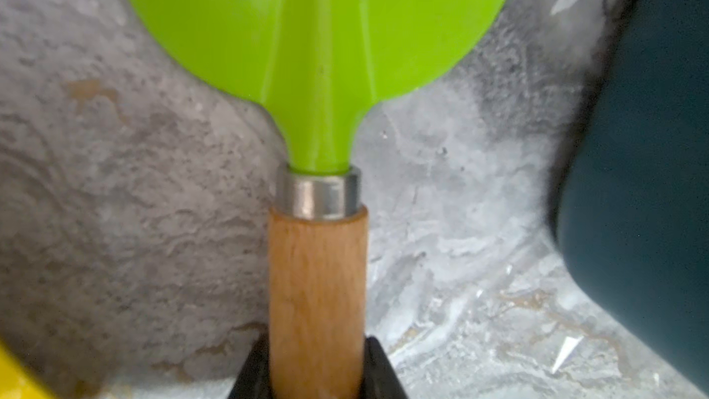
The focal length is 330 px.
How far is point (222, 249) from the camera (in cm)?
7.9
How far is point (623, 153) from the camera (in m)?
0.082
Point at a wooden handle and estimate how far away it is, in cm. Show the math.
Position in the image: (298, 354)
Edge pixels: (269, 330), (364, 330)
Size in the image = 364 - 269 = 95 px
Physical size ≈ 1.9 cm
Distance from the camera = focal length * physical size / size in the image = 330 * 1.9 / 95 = 6.6 cm
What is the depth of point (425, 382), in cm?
11.7
